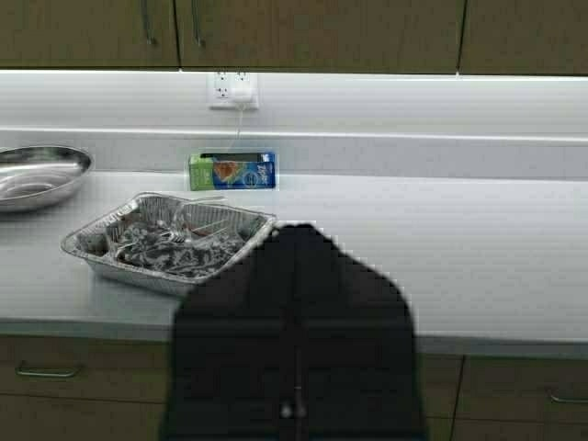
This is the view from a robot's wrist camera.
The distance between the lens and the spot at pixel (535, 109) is one thousand one hundred ninety-two millimetres.
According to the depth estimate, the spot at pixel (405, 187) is one thousand two hundred two millimetres from the camera.
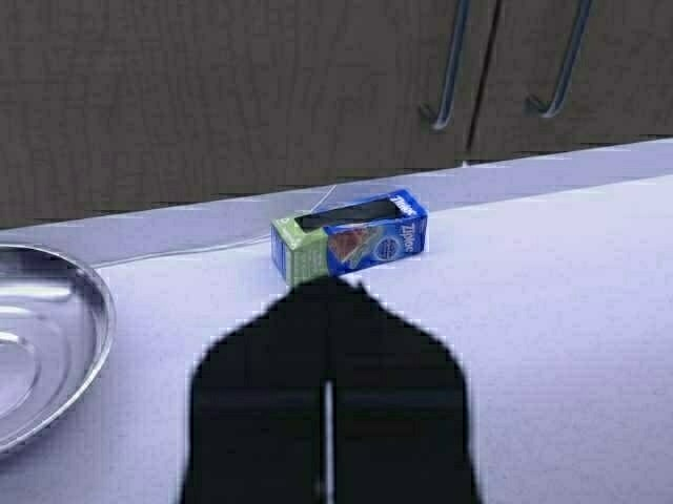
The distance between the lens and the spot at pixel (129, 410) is six hundred fifty-five millimetres.
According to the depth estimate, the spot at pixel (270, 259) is eight hundred ten millimetres from the camera.
